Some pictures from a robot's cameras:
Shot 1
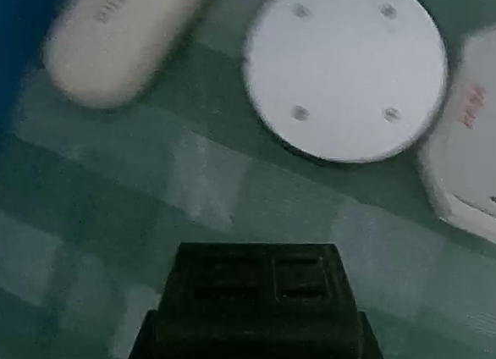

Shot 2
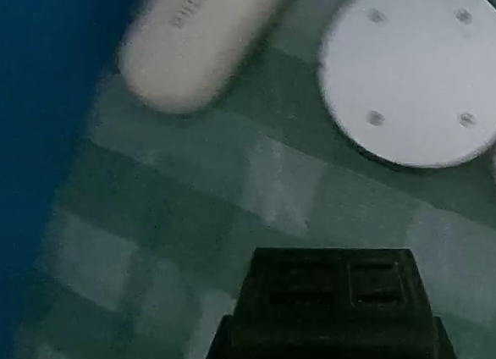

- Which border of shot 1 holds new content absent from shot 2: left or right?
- Right
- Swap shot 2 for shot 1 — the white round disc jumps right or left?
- Left
